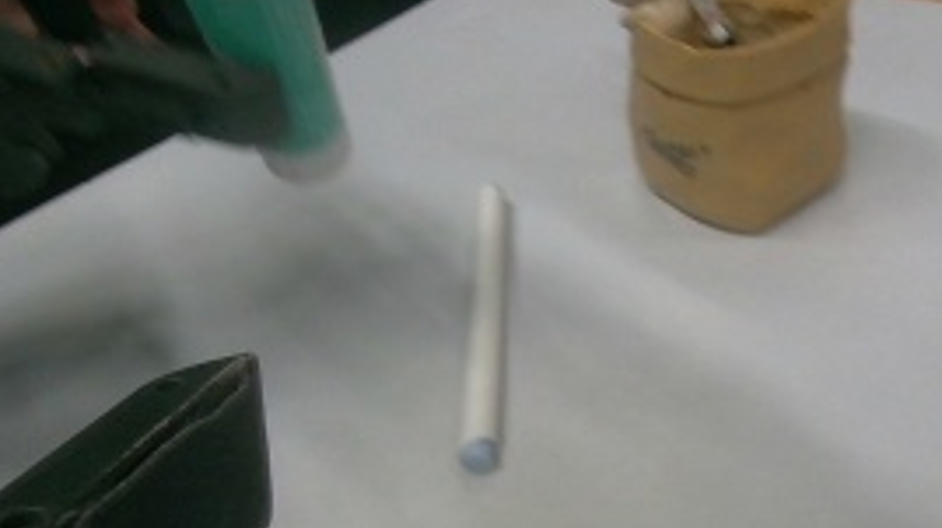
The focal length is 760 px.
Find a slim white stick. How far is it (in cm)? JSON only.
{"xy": [481, 442], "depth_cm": 23.9}
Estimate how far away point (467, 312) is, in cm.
29.9
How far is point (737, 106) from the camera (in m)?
0.252
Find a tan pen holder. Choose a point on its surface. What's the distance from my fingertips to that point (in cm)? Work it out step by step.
Where the fingertips would meet: at (605, 390), depth ~ 11.2 cm
Tan pen holder: at (733, 110), depth ~ 25.4 cm
Ahead = object depth - fingertip depth = 25.4 - 11.2 = 14.2 cm
Right of the fingertips ~ 5.4 cm
Down from the fingertips ~ -8.5 cm
Straight-line distance = sqrt(ahead**2 + right**2 + down**2) = sqrt(14.2**2 + 5.4**2 + (-8.5)**2) = 17.4 cm
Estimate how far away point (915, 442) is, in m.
0.216
